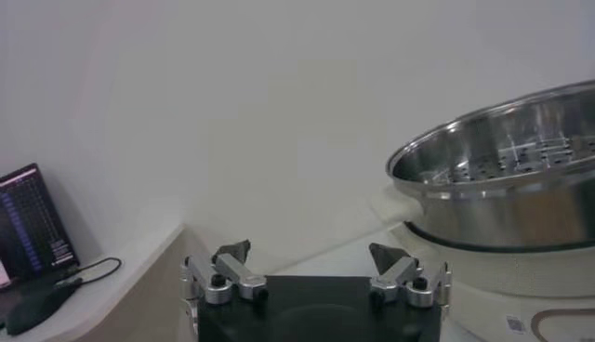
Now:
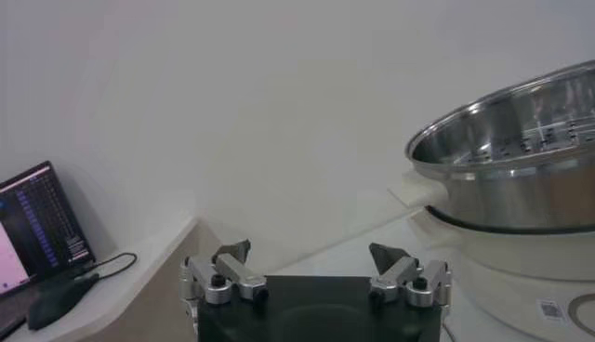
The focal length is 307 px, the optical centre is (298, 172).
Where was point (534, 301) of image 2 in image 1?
[501, 316]
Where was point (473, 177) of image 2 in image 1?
[447, 196]
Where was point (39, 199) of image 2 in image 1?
[24, 201]
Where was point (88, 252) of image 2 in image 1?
[73, 256]
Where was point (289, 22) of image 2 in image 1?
[280, 35]
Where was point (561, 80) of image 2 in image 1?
[531, 103]
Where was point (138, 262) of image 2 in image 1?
[122, 267]
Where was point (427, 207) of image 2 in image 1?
[405, 222]
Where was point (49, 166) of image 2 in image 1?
[36, 169]
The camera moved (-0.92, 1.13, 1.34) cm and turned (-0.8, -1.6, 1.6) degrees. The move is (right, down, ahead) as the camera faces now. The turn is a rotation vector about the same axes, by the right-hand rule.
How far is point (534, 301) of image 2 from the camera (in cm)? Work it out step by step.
In image 1: (501, 316)
Lens distortion: small
With the camera's turn undone = (501, 316) rotated by (0.8, 1.6, -1.6) degrees = (516, 308)
Parallax in x = 516 - 534 = -18 px
Pixels from centre = 516 - 298 = 218 px
Depth = (focal length × move right - pixels from centre × move ahead) / parallax = (307 × (-0.92) - 218 × 1.34) / (-18) = (-282.44 - 292.12) / (-18) = -574.56 / (-18) = 31.9 cm
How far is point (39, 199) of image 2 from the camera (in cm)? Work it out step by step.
In image 1: (24, 201)
Lens distortion: small
With the camera's turn undone = (24, 201) rotated by (0.8, 1.6, -1.6) degrees = (40, 203)
Parallax in y = 203 - 199 = 4 px, too small to triangulate
Estimated depth ≈ 68.4 cm
